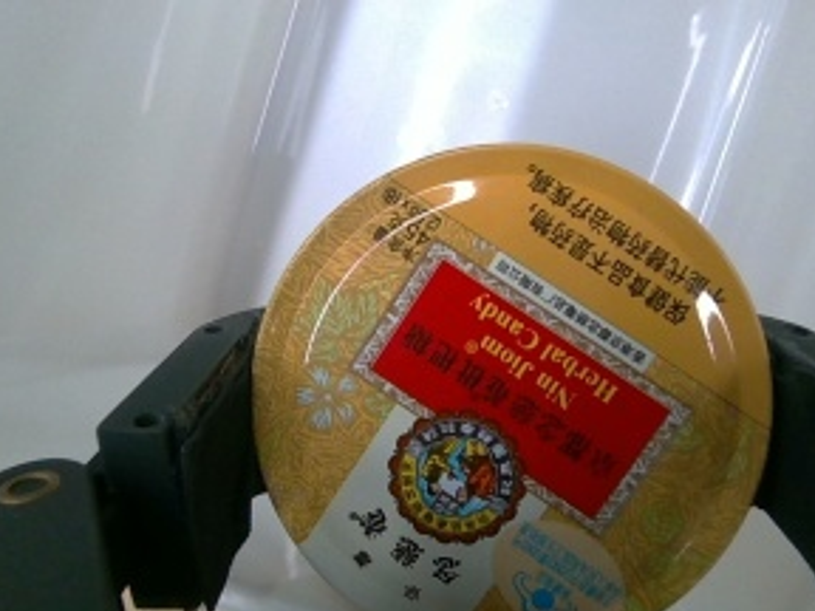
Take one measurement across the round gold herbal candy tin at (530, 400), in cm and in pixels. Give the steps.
Physical size ≈ 6.5 cm
Edge pixels: (256, 400), (768, 400)
Apparent size = 768 - 256 = 512 px
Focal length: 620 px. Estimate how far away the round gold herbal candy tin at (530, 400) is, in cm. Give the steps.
Distance = focal length * physical size / apparent size = 620 * 6.5 / 512 = 7.9 cm
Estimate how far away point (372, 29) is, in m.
0.204
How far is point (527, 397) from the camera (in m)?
0.076
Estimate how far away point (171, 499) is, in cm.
6.8
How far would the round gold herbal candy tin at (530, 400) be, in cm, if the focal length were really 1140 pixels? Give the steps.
Distance = focal length * physical size / apparent size = 1140 * 6.5 / 512 = 14.5 cm
